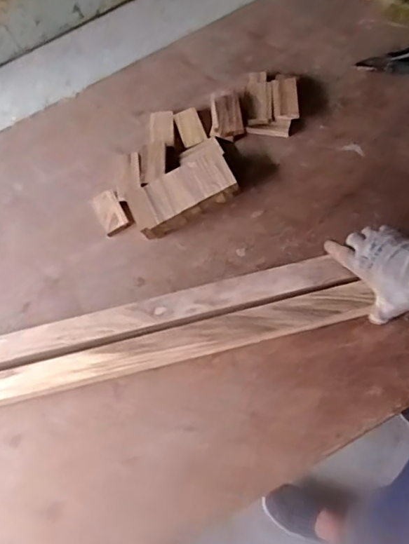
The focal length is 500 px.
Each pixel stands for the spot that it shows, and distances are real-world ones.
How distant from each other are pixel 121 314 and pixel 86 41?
5.748 ft

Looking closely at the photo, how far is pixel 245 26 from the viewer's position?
0.96 m

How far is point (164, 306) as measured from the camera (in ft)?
2.57

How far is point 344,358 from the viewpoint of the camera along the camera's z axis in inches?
28.97

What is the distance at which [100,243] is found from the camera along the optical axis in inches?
35.17

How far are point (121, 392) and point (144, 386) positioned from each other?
0.04 meters

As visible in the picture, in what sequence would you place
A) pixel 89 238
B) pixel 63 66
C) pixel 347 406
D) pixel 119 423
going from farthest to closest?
pixel 63 66 > pixel 89 238 > pixel 119 423 > pixel 347 406

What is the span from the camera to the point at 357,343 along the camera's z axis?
2.422ft

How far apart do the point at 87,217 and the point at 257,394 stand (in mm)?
437

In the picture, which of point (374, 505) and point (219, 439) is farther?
point (374, 505)

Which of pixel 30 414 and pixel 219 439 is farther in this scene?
pixel 30 414

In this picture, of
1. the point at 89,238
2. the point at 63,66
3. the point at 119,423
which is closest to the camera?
the point at 119,423

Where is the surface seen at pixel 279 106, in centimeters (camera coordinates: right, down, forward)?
(13.6, -29.9, 86.7)

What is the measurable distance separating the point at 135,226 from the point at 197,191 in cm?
12.4

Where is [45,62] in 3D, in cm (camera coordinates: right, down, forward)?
(-67.3, -90.1, 212.2)

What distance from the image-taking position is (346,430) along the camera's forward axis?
702 mm

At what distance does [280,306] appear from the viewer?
29.02 inches

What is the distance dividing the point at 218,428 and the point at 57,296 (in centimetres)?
35.8

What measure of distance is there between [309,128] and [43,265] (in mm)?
531

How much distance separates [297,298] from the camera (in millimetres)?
732

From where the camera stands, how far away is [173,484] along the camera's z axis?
2.404 feet

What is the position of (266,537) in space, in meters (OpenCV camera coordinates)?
(0.169, 0.699, 1.377)
